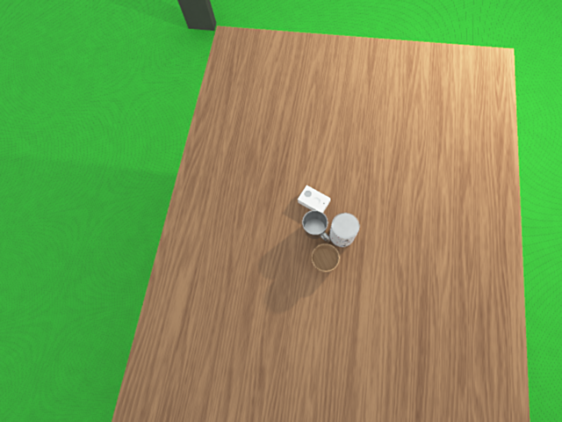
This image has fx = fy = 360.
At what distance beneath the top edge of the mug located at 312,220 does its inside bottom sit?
64 millimetres.
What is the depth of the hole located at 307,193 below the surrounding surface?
12 millimetres.
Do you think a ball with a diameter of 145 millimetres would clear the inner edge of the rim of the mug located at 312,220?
No.
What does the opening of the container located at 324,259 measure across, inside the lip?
74 millimetres.
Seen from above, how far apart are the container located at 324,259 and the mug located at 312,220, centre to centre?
99 millimetres.
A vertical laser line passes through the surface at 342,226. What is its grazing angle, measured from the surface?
90°.
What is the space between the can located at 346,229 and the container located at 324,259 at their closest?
15 millimetres.
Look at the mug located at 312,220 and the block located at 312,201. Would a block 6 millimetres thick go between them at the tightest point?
Yes.
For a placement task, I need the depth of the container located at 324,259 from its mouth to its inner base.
37 millimetres.
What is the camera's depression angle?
71°.
